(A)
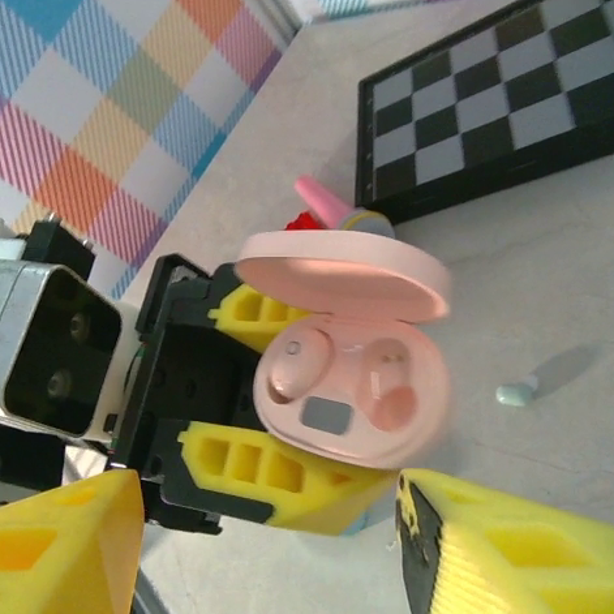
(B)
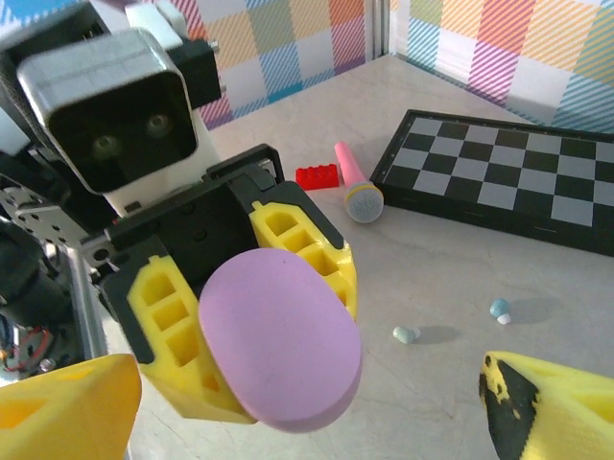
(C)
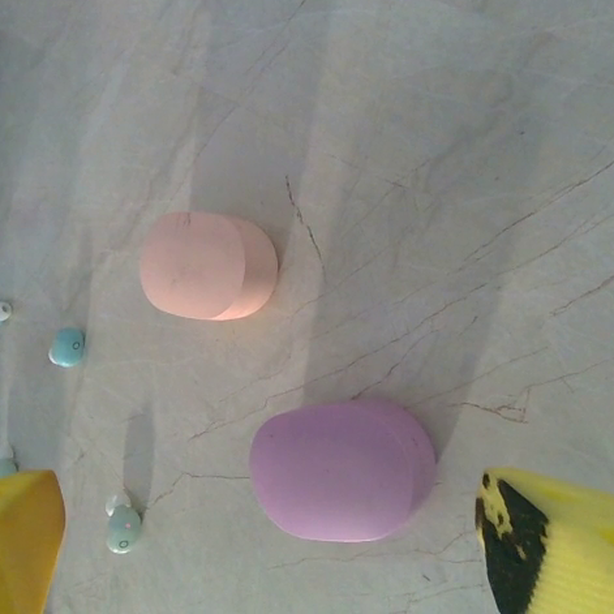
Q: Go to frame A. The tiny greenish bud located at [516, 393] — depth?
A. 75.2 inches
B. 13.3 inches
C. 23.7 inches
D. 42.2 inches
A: B
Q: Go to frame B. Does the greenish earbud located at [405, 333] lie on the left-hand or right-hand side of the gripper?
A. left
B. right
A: B
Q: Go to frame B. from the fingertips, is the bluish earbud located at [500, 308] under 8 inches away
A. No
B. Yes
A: A
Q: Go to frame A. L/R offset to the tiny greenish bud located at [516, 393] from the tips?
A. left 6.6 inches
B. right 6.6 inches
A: B
